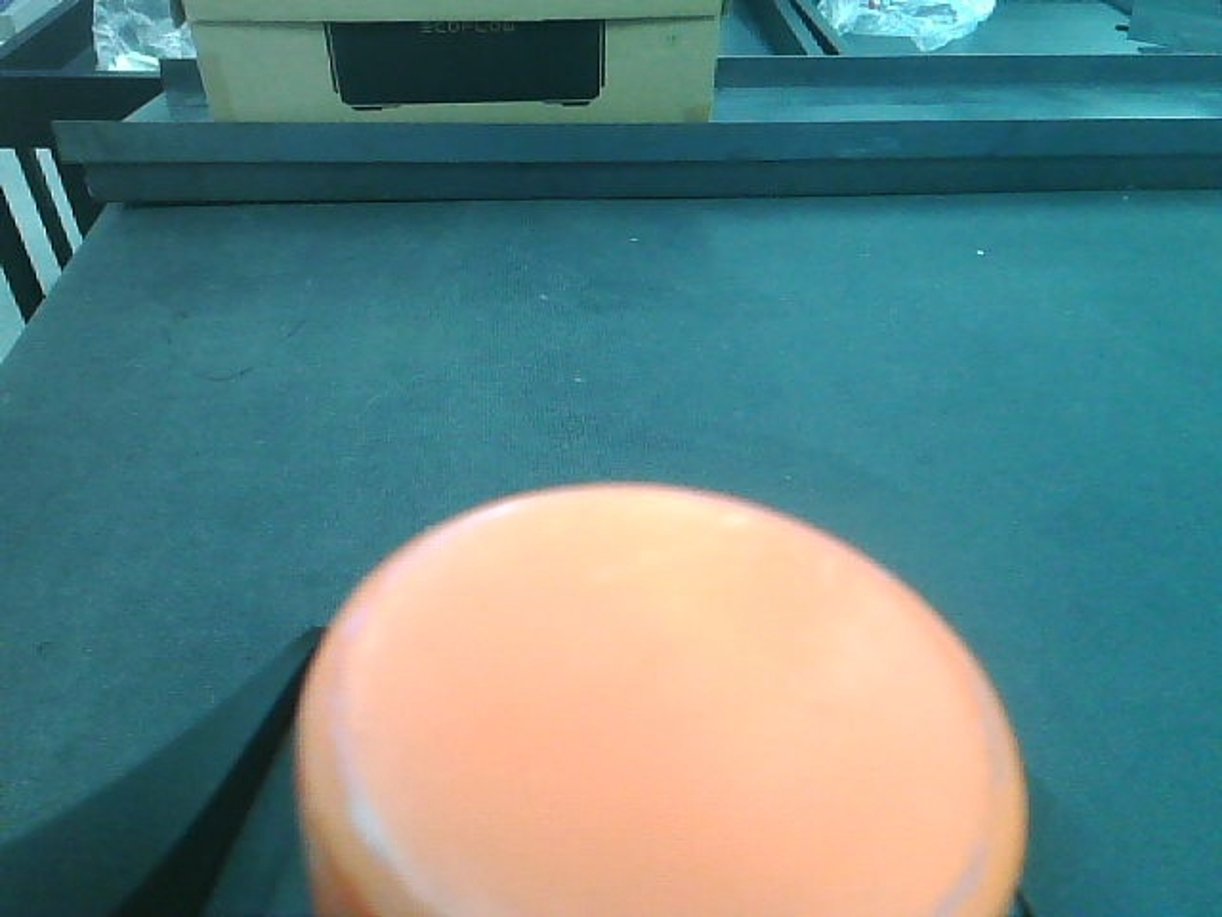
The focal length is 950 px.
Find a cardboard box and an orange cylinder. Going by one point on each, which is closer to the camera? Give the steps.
Cardboard box: at (503, 62), depth ≈ 85.5 cm
Orange cylinder: at (604, 698), depth ≈ 8.7 cm
Comparison: 8.7 < 85.5
Closer: orange cylinder
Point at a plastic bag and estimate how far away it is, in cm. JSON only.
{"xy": [930, 33], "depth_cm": 153.8}
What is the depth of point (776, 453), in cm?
64.4
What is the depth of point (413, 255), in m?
0.834
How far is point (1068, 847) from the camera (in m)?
0.438
